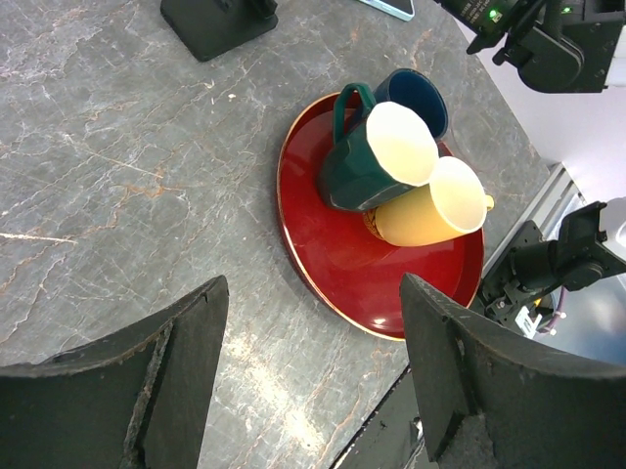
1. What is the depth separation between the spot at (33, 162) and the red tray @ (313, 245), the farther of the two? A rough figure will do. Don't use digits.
one hundred four millimetres
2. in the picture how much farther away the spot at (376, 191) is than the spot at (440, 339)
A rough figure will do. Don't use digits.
two hundred forty-eight millimetres
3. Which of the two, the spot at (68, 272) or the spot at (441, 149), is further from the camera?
the spot at (441, 149)
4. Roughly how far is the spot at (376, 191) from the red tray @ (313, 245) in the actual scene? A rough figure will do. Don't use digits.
ninety-two millimetres
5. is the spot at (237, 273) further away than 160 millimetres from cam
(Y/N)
Y
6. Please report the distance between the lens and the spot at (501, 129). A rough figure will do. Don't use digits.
six hundred sixty-two millimetres
